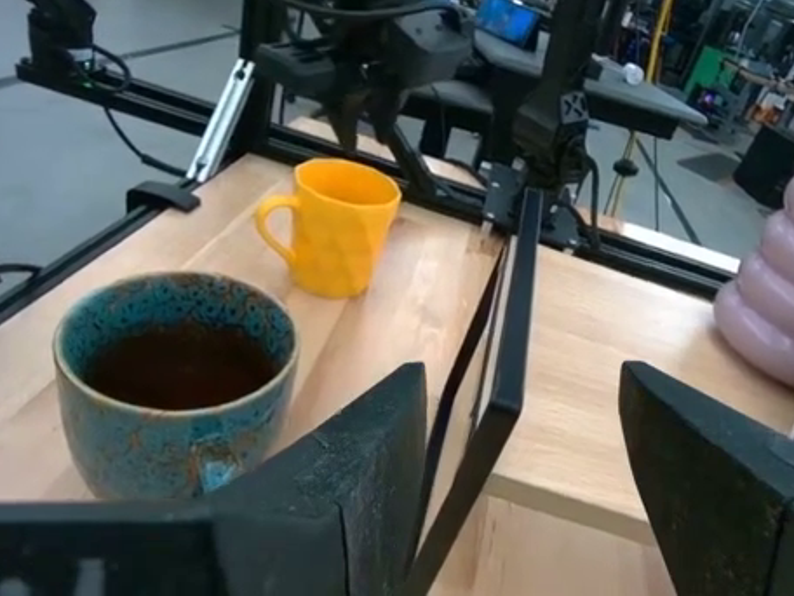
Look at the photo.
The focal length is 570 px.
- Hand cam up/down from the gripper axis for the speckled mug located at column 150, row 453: down
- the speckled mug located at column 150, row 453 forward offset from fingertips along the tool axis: 9.2 cm
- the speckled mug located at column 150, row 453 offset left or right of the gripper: left: 14.2 cm
